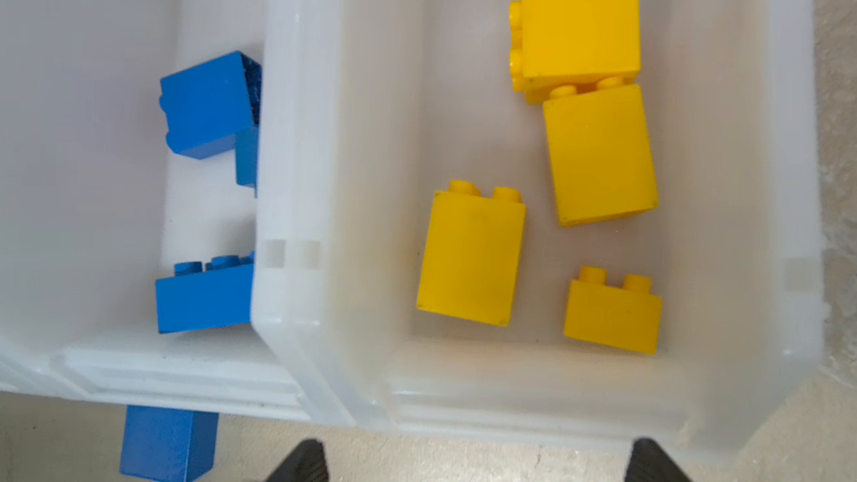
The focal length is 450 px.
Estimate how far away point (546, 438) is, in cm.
14.1
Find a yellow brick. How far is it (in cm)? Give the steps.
Position in the image: (614, 317)
Endpoints: (568, 300), (659, 318)
Size in the image = √((659 − 568)² + (318 − 300)²) = 93 px
True size ≈ 3.2 cm
Distance = focal length × true size / size in the image = 450 × 3.2 / 93 = 15.5 cm
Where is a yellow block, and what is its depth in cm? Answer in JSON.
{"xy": [574, 16], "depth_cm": 15.0}
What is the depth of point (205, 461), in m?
0.194
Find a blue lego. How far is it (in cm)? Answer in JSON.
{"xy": [169, 439], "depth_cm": 18.6}
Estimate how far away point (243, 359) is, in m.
0.152
